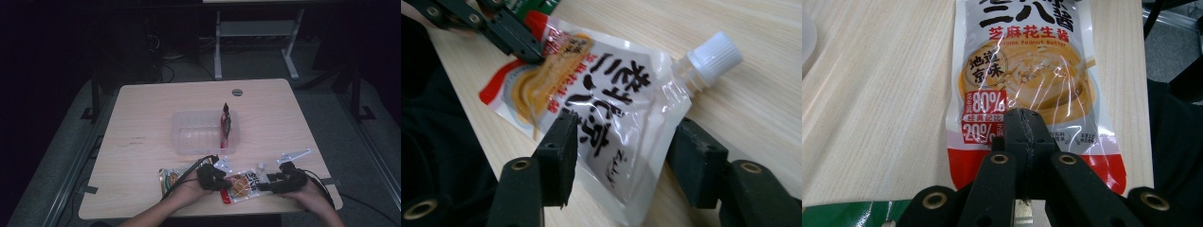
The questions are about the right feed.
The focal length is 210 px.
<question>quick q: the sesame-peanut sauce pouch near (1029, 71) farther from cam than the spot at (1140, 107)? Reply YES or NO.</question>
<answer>NO</answer>
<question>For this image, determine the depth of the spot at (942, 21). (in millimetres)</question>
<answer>about 135 mm</answer>
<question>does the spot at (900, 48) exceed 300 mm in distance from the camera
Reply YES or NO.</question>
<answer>NO</answer>
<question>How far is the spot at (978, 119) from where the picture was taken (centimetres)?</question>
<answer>about 10.1 cm</answer>
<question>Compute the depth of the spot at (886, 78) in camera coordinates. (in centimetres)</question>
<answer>about 11.7 cm</answer>
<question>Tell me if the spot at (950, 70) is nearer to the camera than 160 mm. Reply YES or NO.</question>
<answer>YES</answer>
